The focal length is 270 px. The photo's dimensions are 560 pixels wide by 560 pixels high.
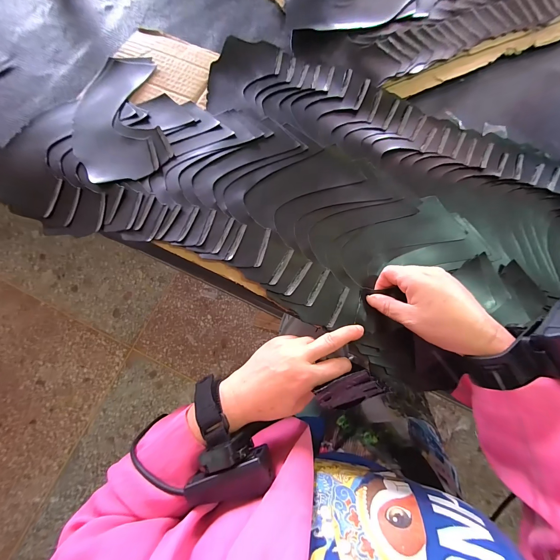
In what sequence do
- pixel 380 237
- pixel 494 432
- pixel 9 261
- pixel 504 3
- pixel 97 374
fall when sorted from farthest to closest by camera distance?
1. pixel 9 261
2. pixel 97 374
3. pixel 504 3
4. pixel 380 237
5. pixel 494 432

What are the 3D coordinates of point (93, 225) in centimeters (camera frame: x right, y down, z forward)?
(-21.4, -6.3, 30.8)

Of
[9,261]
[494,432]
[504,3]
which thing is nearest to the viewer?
[494,432]

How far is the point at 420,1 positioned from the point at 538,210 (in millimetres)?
346

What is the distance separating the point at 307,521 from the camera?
19.2 cm

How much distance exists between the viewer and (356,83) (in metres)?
0.363

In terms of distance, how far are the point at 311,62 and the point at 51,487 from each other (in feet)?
4.659

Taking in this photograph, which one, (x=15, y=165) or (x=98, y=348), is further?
(x=98, y=348)

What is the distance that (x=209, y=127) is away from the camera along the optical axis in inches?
13.52

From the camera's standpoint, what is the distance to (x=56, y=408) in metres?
0.972

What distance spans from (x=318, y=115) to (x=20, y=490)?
1.416m

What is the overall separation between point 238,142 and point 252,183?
0.059 metres

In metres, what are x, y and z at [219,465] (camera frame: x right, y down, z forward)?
(-0.050, 0.152, 0.222)

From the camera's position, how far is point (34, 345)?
1004 mm

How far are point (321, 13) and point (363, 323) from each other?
1.492 ft

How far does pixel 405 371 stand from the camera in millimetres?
272

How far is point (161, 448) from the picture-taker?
0.252m

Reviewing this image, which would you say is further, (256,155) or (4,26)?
(4,26)

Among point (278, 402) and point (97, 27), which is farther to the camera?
point (97, 27)

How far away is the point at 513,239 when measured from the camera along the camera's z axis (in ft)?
1.009

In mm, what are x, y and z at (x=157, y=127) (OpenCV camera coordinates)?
(-156, -194, 341)

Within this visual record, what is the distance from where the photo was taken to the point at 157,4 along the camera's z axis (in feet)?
1.361

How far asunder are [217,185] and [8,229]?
130.2 cm
